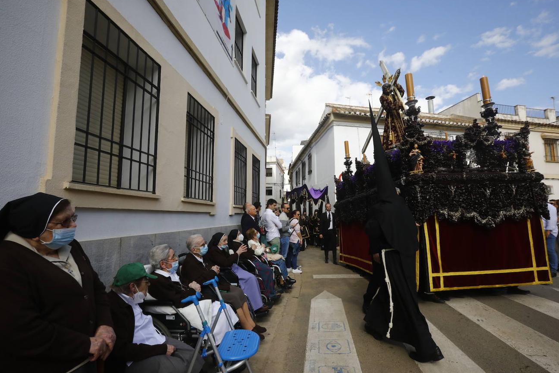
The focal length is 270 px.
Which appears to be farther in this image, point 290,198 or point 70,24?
point 290,198

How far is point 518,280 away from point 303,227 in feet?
29.6

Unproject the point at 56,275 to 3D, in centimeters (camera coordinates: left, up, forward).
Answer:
(124, -50, 154)

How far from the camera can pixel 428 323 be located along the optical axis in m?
3.71

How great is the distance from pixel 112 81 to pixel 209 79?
2.39 metres

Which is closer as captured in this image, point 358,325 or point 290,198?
point 358,325

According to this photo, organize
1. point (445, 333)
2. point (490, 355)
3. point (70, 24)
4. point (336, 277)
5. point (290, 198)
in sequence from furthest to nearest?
1. point (290, 198)
2. point (336, 277)
3. point (445, 333)
4. point (490, 355)
5. point (70, 24)

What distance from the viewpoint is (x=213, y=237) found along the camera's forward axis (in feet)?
13.6

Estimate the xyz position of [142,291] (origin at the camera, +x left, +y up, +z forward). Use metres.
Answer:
(1.15, -0.89, 2.33)

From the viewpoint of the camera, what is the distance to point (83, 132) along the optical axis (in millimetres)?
2595

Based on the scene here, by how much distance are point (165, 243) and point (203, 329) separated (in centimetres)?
167

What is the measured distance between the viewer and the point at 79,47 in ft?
8.18

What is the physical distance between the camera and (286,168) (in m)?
55.7

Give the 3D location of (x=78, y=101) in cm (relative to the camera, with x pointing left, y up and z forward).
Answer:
(226, 96, 314)

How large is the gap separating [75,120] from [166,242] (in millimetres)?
1906

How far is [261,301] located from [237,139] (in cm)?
463

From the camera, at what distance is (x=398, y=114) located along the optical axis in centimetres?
624

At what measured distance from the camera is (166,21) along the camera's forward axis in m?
4.05

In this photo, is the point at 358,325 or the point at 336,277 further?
the point at 336,277

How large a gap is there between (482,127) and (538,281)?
2870mm

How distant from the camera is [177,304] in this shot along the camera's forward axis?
2.64 meters

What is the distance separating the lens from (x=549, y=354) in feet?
9.20

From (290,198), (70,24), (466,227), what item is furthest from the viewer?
(290,198)
